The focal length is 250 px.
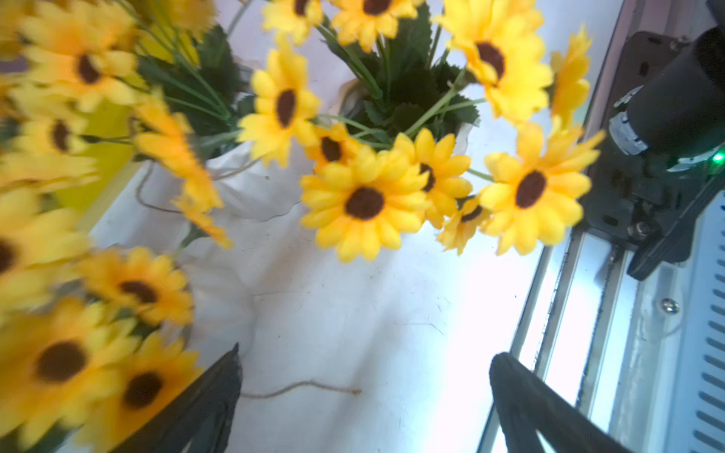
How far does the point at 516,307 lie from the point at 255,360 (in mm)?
198

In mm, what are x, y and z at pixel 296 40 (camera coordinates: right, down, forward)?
(-25, -63, 93)

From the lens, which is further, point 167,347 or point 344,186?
point 167,347

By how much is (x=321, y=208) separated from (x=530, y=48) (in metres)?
0.077

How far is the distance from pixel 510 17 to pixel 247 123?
0.294 feet

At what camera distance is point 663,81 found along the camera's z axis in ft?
0.579

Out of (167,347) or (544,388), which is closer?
(544,388)

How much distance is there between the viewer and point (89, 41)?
91 millimetres

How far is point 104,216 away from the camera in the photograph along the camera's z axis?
0.778 ft

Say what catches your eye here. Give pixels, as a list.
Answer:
- loose twine strand (331, 388)

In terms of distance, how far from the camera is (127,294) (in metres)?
0.083

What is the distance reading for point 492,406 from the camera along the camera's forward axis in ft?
0.558

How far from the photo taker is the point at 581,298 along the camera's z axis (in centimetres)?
18.5

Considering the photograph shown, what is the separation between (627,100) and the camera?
20.8cm

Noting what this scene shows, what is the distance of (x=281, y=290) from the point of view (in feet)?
0.670

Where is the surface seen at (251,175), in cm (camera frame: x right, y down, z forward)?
(-7.5, -2.9, 16.9)

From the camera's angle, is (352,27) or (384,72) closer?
(352,27)

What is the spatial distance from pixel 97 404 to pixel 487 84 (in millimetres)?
151
